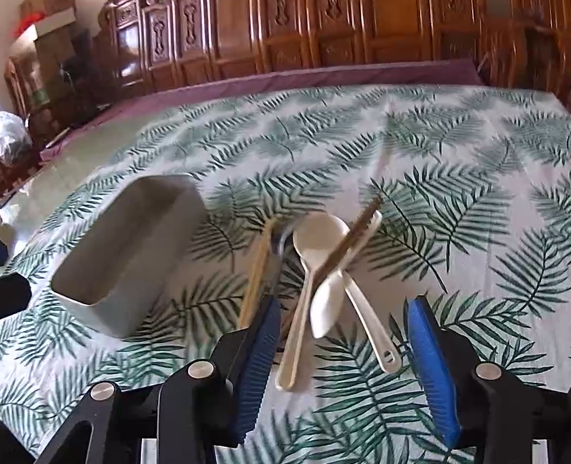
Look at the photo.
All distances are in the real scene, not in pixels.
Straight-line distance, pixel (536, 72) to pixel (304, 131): 581 mm.
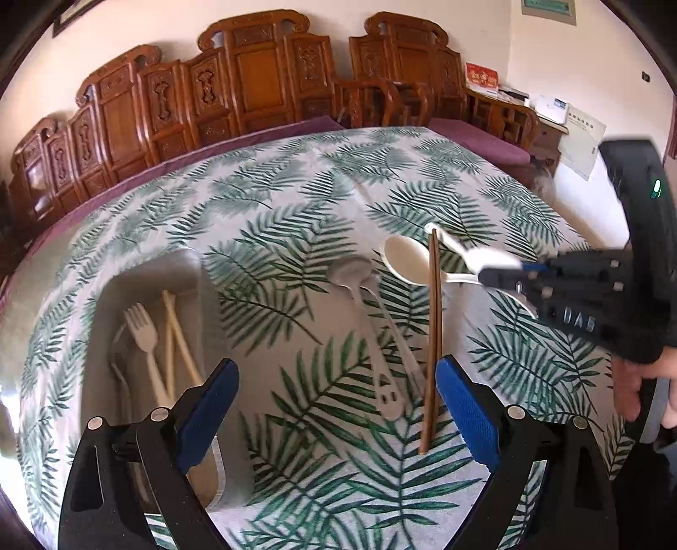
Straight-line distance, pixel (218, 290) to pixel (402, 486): 234 mm.
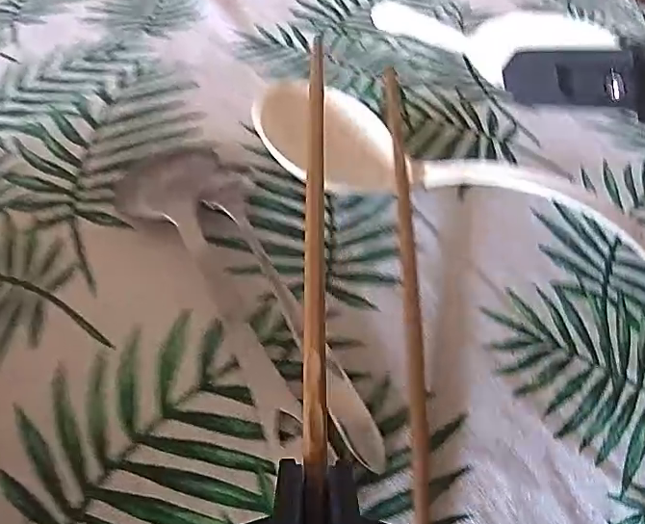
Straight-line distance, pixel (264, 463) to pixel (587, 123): 239 mm.
